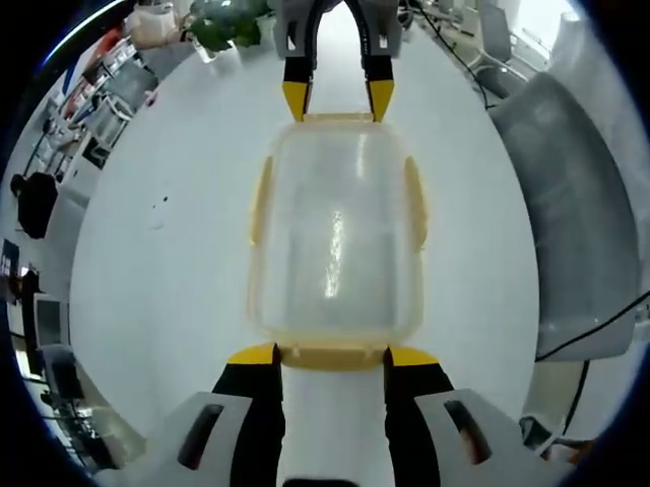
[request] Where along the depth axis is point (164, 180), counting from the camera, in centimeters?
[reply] It's about 30.6 centimeters away.
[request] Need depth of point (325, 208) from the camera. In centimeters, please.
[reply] Estimated at 19.7 centimeters.
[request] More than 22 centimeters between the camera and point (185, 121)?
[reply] yes
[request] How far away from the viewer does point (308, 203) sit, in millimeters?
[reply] Looks like 200 millimeters.
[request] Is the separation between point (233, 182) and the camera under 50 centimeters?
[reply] yes
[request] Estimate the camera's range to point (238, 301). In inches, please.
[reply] Approximately 8.9 inches.
